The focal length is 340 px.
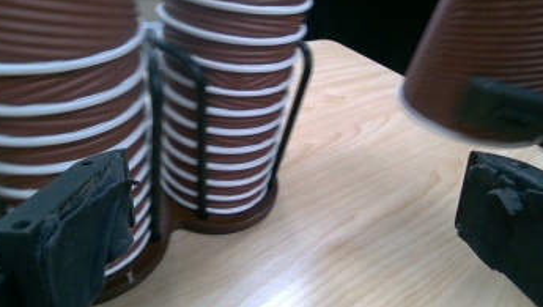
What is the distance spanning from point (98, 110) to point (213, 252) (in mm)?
136

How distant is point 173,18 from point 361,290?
207 mm

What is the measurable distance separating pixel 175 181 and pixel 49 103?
12.6 centimetres

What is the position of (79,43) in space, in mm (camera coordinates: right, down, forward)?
(-68, -39, 119)

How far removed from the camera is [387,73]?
1.910ft

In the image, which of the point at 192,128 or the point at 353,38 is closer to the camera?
the point at 192,128

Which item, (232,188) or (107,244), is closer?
(107,244)

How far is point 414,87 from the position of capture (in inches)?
8.40

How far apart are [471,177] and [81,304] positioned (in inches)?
3.80

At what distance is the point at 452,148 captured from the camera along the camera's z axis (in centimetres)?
41.4

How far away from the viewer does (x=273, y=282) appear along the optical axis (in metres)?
0.227

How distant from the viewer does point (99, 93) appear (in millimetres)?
134

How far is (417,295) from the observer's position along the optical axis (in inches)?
9.39

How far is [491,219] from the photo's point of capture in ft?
0.273

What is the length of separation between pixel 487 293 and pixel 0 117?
0.308m

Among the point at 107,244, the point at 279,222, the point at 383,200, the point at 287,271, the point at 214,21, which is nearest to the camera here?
the point at 107,244

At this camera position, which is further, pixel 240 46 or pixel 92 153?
pixel 240 46

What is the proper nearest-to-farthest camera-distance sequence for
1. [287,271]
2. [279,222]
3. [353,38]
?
1. [287,271]
2. [279,222]
3. [353,38]

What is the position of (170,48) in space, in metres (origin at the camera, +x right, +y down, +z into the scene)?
(-0.054, -0.057, 0.182)

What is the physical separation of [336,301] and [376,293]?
0.031 meters

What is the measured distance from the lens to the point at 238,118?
0.668 ft

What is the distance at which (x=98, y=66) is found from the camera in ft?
0.422

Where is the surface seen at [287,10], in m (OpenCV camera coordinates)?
(0.008, -0.073, 0.176)
